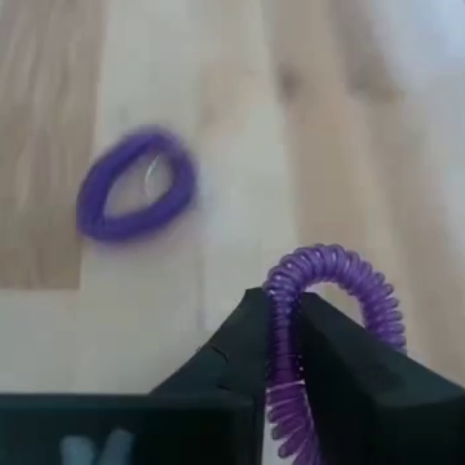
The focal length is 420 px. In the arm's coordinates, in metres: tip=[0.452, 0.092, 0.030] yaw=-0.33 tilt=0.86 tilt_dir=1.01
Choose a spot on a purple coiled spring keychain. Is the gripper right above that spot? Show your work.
Purple coiled spring keychain: at (320, 264)
Spot straight below the gripper: (241, 342)
Error right in the picture ≈ 0.008 m
Error up in the picture ≈ 0.010 m
Picture right, in the arm's axes = (cos(yaw), sin(yaw)) = (cos(-0.33), sin(-0.33)) = (0.946, -0.324)
Picture up, in the arm's axes = (-sin(yaw), cos(yaw)) = (0.324, 0.946)
Move = error right · picture right + error up · picture up = 0.008 · (0.946, -0.324) + 0.010 · (0.324, 0.946) = (0.011, 0.007) m
New position = tip + move = (0.452, 0.092) + (0.011, 0.007) = (0.463, 0.099) m
Distance to move = √(0.011² + 0.007²) = 0.013 m
Lined up (within 0.02 m)? 0.013 < 0.02, so yes
